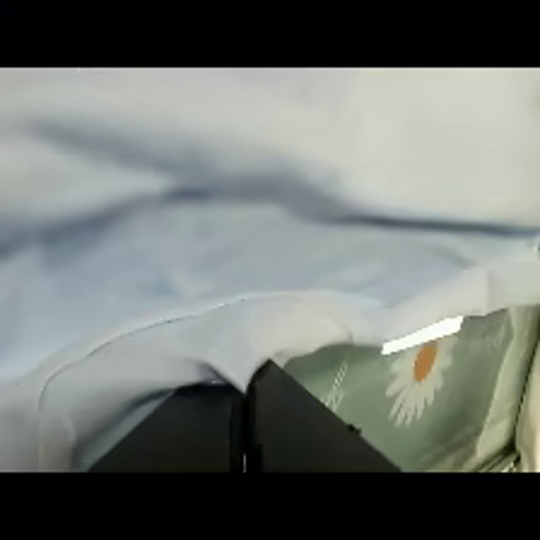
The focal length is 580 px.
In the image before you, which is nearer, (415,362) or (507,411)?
(415,362)

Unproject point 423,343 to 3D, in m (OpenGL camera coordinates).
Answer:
(0.147, -0.055, -0.498)

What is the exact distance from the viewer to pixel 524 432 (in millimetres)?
769

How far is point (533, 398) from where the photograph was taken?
2.457ft

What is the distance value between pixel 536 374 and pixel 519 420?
6.9 centimetres

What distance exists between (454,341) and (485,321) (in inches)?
2.65

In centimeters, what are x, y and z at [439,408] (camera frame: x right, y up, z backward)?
(18.3, -12.6, -56.3)

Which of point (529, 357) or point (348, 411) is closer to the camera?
point (348, 411)

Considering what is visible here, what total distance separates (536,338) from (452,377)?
234mm

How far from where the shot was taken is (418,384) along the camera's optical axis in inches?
20.16

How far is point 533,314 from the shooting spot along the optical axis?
0.698 metres

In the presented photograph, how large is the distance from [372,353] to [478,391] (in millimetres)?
258

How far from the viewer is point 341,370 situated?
41.1 cm

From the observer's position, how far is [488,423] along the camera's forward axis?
68.2 cm

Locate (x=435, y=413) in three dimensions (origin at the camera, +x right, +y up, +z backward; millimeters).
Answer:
(176, -129, -556)

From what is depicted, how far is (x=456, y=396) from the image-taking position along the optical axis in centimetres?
58.8

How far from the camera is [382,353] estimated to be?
0.448 m

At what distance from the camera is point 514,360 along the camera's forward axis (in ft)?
2.273

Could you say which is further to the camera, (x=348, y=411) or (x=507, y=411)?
(x=507, y=411)

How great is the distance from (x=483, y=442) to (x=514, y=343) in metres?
0.123

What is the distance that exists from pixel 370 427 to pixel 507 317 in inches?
10.23
